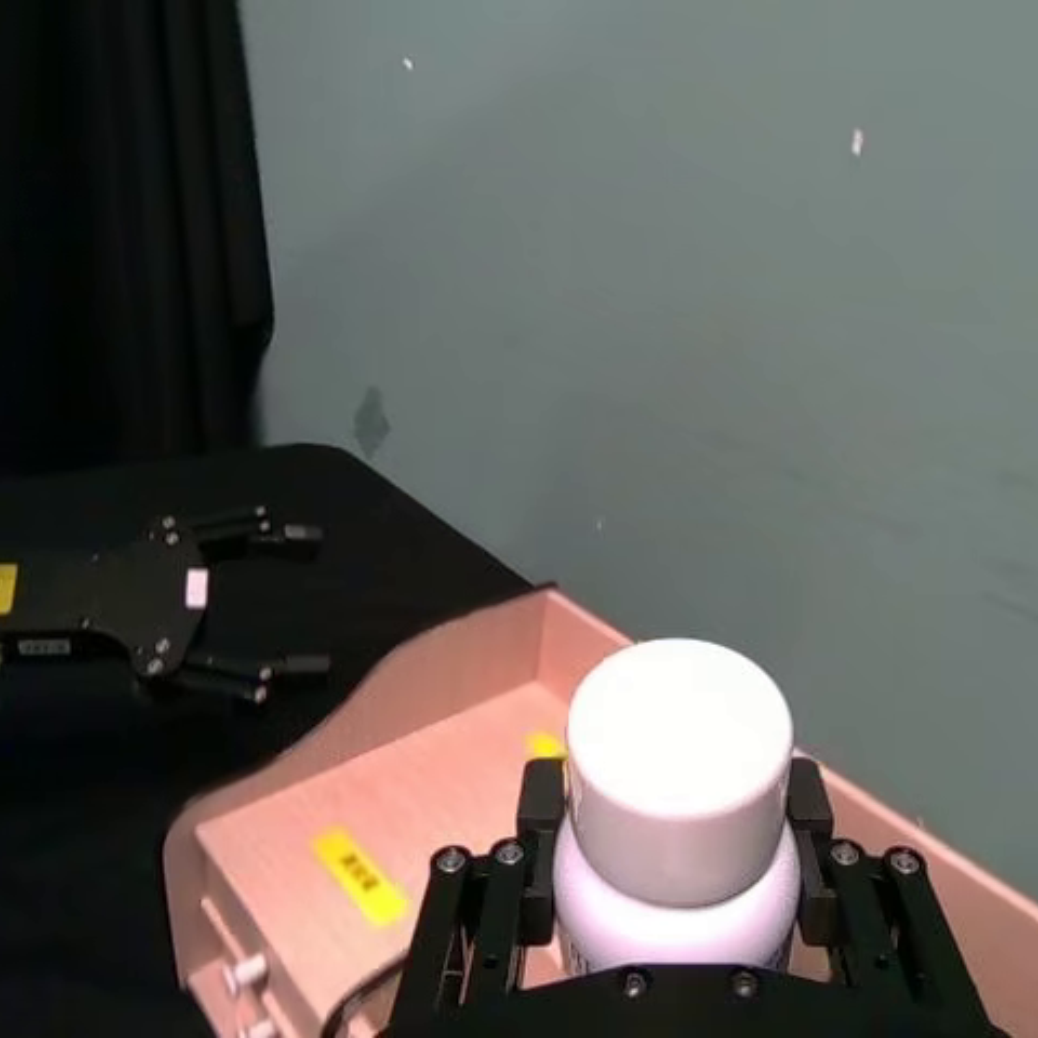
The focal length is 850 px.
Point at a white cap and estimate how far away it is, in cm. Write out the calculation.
Location: (677, 729)
Edges: (680, 641), (680, 905)
Size in the image = 905 - 641 = 264 px
Real size ≈ 3.9 cm
Depth = focal length * real size / size in the image = 850 * 3.9 / 264 = 12.6 cm
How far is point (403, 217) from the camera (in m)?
0.74
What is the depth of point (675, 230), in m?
0.53
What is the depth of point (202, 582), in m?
0.38
